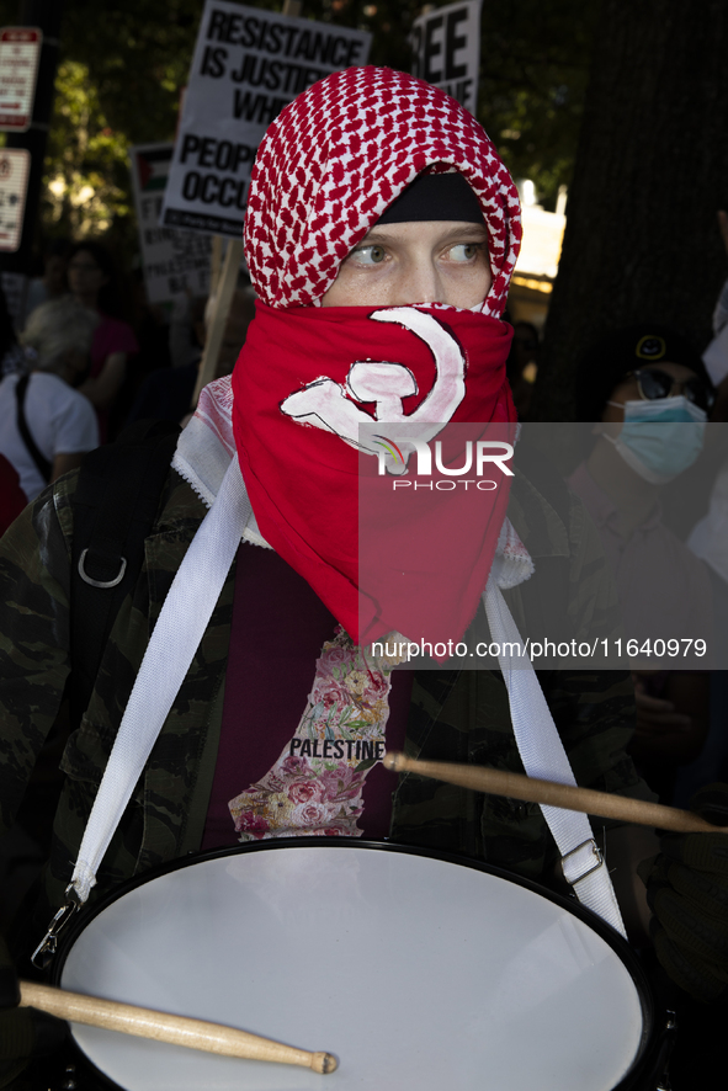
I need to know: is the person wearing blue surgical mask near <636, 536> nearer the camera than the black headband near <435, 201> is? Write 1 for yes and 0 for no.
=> 0
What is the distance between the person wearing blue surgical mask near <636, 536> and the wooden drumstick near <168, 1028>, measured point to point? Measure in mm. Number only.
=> 1253
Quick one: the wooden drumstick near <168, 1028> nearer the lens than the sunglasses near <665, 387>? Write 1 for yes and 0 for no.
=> 1
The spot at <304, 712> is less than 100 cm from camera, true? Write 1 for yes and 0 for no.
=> 0
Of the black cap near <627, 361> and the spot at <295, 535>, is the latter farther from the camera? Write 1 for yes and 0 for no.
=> 0
